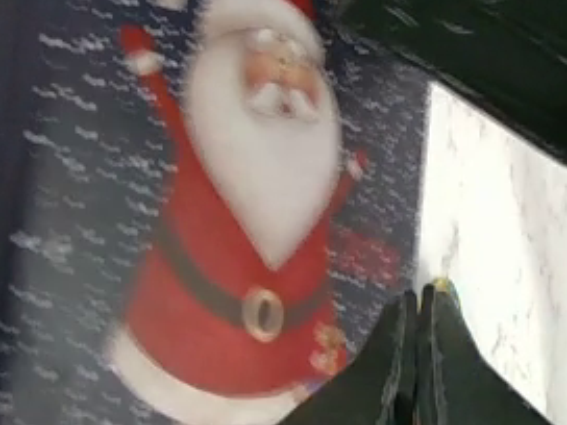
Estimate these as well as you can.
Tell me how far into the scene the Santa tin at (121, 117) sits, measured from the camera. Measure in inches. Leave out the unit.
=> 6.7
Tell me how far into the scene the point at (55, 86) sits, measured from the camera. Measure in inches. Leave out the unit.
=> 6.2
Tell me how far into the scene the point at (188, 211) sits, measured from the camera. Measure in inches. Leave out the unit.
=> 7.3
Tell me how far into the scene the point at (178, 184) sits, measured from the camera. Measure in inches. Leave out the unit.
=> 7.2
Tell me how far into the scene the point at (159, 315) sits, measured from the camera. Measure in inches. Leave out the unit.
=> 6.9
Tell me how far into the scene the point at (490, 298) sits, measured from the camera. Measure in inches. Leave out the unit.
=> 19.7
